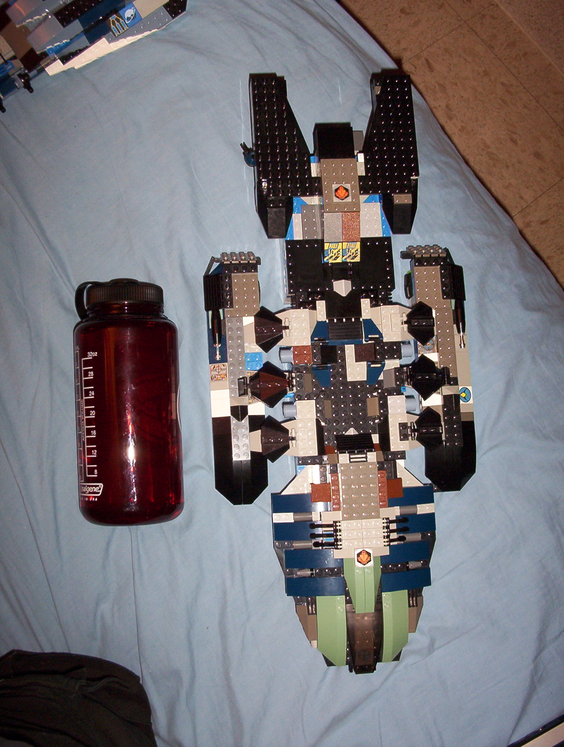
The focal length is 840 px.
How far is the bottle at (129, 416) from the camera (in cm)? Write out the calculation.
Edge pixels: (123, 277), (132, 525)
True size ~ 21.4 cm
Size in the image = sqrt((132 - 123)**2 + (525 - 277)**2) = 248 px
Distance from the camera = focal length * true size / size in the image = 840 * 21.4 / 248 = 72.5 cm
